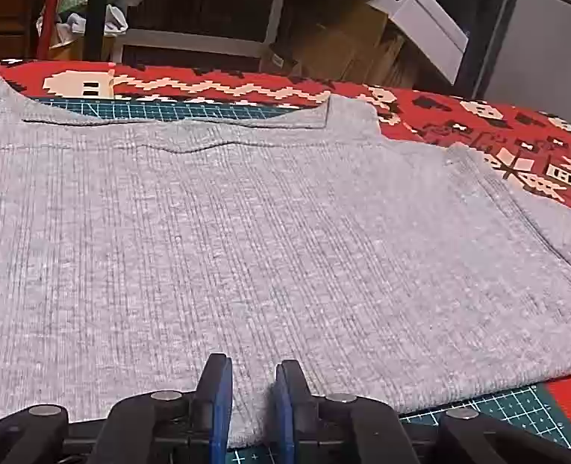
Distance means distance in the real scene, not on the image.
The distance from the spot at pixel <334, 369> to the spot at pixel <30, 54> is 128 cm.
Comparing the spot at pixel <123, 332> and the spot at pixel <570, 361>, the more distant object is the spot at pixel <570, 361>.
For the spot at pixel <345, 118> versus the spot at pixel <30, 54>, closer to the camera is the spot at pixel <345, 118>.
The camera's distance to the spot at pixel <481, 48> comes out to 131 cm.
